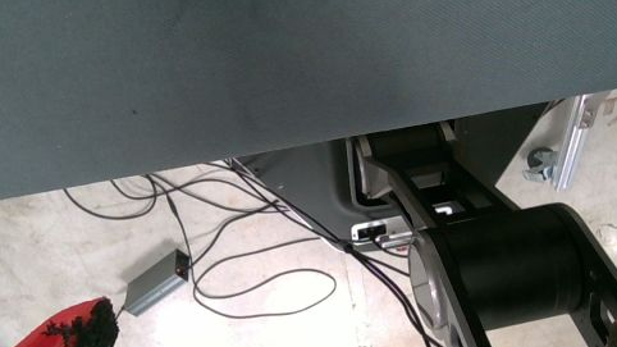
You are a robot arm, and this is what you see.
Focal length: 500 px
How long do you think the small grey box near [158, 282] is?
about 0.7 ft
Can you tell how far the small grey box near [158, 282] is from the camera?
about 4.4 ft
